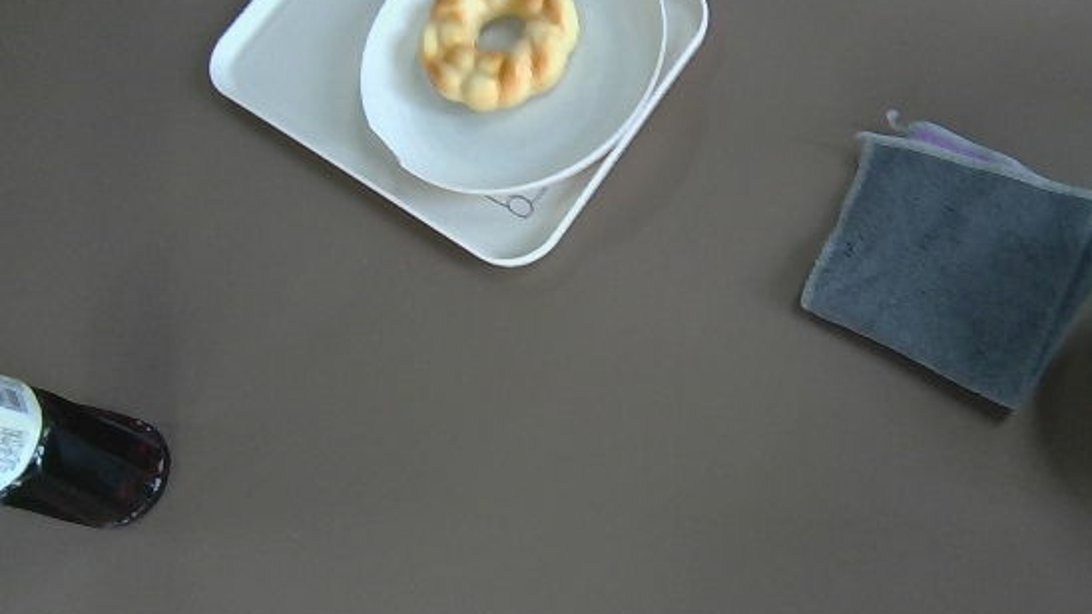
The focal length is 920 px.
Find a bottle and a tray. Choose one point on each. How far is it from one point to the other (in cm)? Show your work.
Bottle: pixel (82, 465), depth ≈ 49.1 cm
Tray: pixel (285, 58), depth ≈ 64.7 cm
Gap in the image plane ≈ 26.3 cm
Depth gap = 64.7 - 49.1 = 15.6 cm
Straight-line distance = √(gap in the image plane² + depth gap²) = √(26.3² + 15.6²) = 30.6 cm
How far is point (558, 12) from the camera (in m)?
0.57
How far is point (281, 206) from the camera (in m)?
0.60
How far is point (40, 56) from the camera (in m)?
0.70
